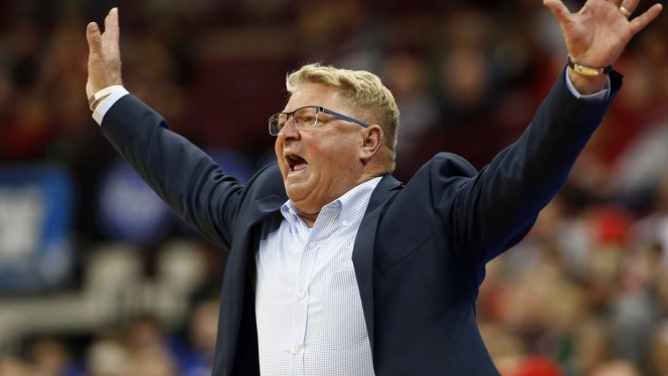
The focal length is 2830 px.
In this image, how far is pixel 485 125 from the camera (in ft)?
68.2

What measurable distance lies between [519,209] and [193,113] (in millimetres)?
18632

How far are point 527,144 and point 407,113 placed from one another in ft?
47.9

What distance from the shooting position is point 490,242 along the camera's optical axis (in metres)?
7.22

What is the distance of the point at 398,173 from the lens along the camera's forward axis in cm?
2034

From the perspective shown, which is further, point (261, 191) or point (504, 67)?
point (504, 67)

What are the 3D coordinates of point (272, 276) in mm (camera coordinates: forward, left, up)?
(7869, 172, -247)

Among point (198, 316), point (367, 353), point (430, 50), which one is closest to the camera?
point (367, 353)

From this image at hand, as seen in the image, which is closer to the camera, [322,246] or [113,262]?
[322,246]

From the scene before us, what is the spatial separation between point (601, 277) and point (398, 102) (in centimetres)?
587

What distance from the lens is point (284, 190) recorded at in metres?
8.31

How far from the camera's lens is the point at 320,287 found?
7602 millimetres

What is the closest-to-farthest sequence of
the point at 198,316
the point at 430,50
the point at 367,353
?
the point at 367,353 → the point at 198,316 → the point at 430,50

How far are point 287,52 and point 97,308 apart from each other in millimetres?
3623

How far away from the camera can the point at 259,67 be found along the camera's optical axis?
26428 millimetres

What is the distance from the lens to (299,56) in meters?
24.7

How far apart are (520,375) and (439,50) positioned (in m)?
9.81

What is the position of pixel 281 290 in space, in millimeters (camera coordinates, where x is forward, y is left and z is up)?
(7779, 145, -280)

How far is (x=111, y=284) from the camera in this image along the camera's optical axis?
23.4m

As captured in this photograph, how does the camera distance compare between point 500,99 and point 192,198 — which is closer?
point 192,198

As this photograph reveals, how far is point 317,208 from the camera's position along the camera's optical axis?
8009mm

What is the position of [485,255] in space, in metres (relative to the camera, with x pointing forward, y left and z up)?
(7.36, -0.39, -0.18)

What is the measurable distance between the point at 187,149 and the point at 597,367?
5175 mm
